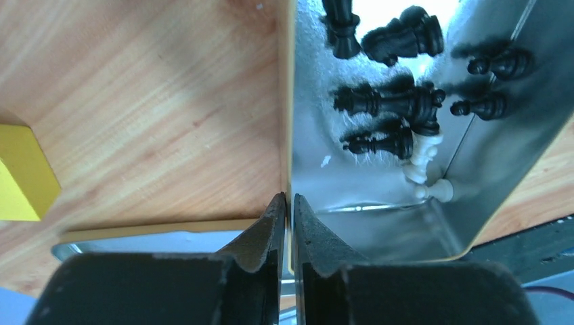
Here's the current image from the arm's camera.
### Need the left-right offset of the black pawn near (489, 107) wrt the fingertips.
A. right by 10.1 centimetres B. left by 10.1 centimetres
A.

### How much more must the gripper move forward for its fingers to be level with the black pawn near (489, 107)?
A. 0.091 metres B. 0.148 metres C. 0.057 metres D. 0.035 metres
D.

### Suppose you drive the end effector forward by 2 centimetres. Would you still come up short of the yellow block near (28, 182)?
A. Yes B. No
B.

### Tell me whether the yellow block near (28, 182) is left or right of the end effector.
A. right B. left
B.

